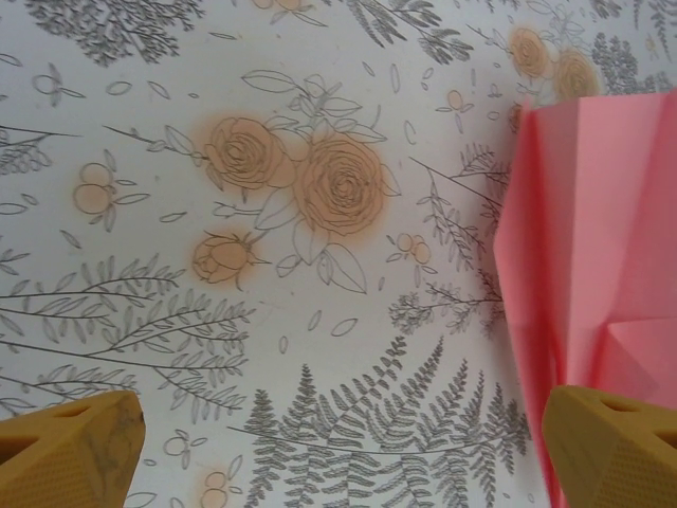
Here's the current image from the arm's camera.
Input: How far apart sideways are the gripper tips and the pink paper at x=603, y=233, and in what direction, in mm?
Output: Right: 116 millimetres
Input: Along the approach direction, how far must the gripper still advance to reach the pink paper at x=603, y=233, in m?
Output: 0.100 metres
